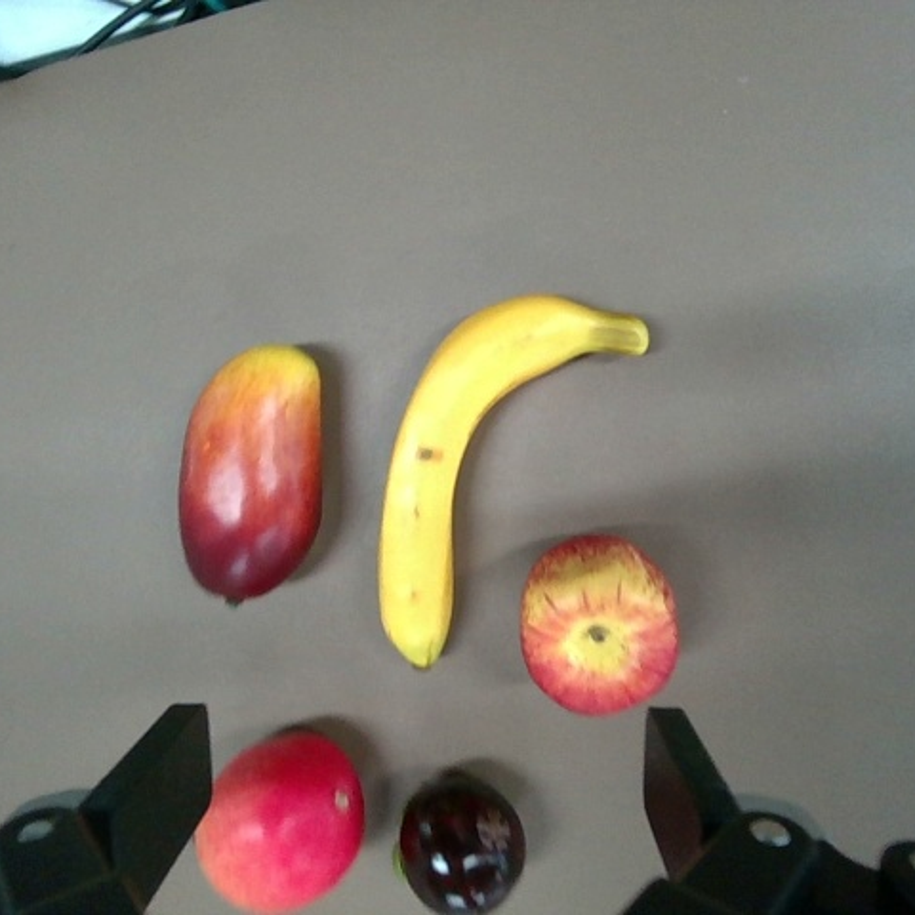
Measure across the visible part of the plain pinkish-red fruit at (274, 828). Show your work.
Actual span ≈ 7.9 cm
Endpoints: (201, 868), (358, 783)
Span in the image = √((358 − 201)² + (868 − 783)²) = 179 px
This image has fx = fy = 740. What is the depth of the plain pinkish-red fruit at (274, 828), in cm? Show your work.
Distance from the camera = focal length × actual span / span in the image = 740 × 7.9 / 179 = 32.7 cm
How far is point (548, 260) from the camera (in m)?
0.350
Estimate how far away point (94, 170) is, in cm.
37.6
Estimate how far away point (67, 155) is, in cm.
37.7
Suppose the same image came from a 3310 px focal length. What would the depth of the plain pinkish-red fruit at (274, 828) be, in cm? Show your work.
Distance from the camera = focal length × actual span / span in the image = 3310 × 7.9 / 179 = 146.1 cm
